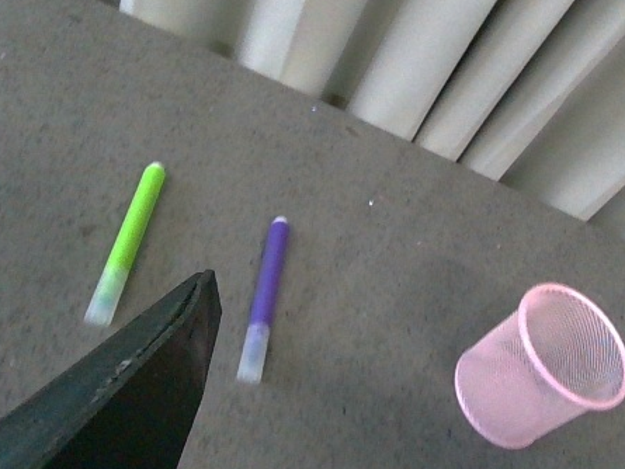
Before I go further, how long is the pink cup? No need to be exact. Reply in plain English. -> It's 125 mm long.
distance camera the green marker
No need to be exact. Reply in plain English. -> It's roughly 343 mm from the lens.
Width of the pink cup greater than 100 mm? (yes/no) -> No
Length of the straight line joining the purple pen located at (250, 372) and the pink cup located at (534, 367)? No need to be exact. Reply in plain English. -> Straight line: 183 mm.
